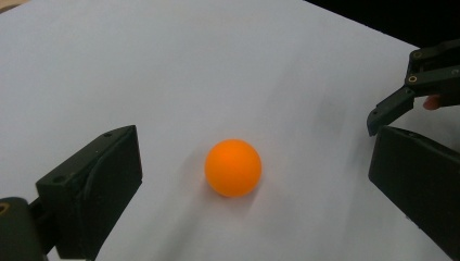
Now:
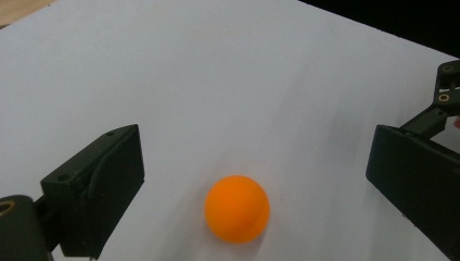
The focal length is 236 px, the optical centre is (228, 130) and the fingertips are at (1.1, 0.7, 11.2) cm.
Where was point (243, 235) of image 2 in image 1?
[239, 187]
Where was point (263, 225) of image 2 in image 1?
[256, 180]
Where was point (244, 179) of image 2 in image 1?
[240, 143]
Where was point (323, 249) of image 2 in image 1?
[308, 208]
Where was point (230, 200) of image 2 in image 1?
[228, 157]
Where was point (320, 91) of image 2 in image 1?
[310, 78]
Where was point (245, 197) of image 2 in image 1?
[241, 156]
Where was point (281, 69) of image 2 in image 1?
[276, 56]
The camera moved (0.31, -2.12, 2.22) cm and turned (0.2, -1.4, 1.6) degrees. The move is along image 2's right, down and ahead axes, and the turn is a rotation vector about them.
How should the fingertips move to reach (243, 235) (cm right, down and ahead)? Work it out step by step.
Match in image 1: (239, 187)
Lens distortion: small
Without the rotation = (239, 187) rotated by (-0.2, 1.4, -1.6) degrees = (246, 188)
Parallax in y = 188 - 235 = -47 px
Pixels from centre = 188 - 130 = 58 px
Depth = (focal length · move down - pixels from centre · move ahead) / parallax = (236 · (-2.12) - 58 · 2.22) / (-47) = (-500.32 - 128.76) / (-47) = -629.08 / (-47) = 13.4 cm
Right of the camera = (x - centre x) · depth / focal length = (243 - 228) · 13.4 / 236 = 0.9 cm
Down from the camera = (y - centre y) · depth / focal length = (235 - 130) · 13.4 / 236 = 6.0 cm
Offset = (right, down, depth) - fingertips = (0.9, 6.0, 13.4) - (1.1, 0.7, 11.2) = (-0.2, 5.3, 2.2) cm
Between the fingers? no
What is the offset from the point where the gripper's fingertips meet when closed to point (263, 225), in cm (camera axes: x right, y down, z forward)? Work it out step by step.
Match in image 1: (256, 180)
Lens distortion: small
Without the rotation = (256, 180) rotated by (-0.2, 1.4, -1.6) degrees = (263, 180)
Parallax in y = 180 - 225 = -45 px
Pixels from centre = 180 - 130 = 50 px
Depth = (focal length · move down - pixels from centre · move ahead) / parallax = (236 · (-2.12) - 50 · 2.22) / (-45) = (-500.32 - 111) / (-45) = -611.32 / (-45) = 13.6 cm
Right of the camera = (x - centre x) · depth / focal length = (263 - 228) · 13.6 / 236 = 2.0 cm
Down from the camera = (y - centre y) · depth / focal length = (225 - 130) · 13.6 / 236 = 5.5 cm
Offset = (right, down, depth) - fingertips = (2.0, 5.5, 13.6) - (1.1, 0.7, 11.2) = (0.9, 4.8, 2.4) cm
Between the fingers? no
